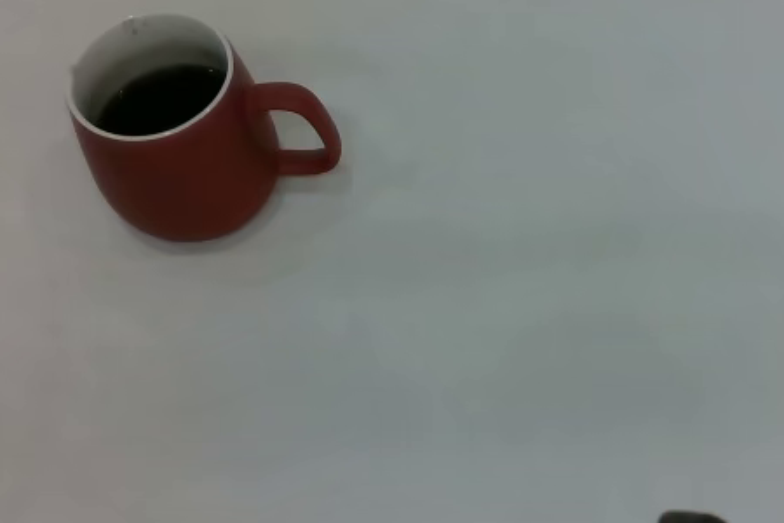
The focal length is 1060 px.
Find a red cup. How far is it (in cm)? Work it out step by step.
Pixel: (182, 147)
Edges: (128, 19), (255, 215)
Size in pixels = √((255 − 128)² + (215 − 19)²) = 234 px
Physical size ≈ 11.6 cm
Distance from the camera = focal length × physical size / size in pixels = 1060 × 11.6 / 234 = 52.5 cm
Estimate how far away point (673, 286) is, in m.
0.543
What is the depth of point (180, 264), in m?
0.554
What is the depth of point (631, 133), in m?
0.592
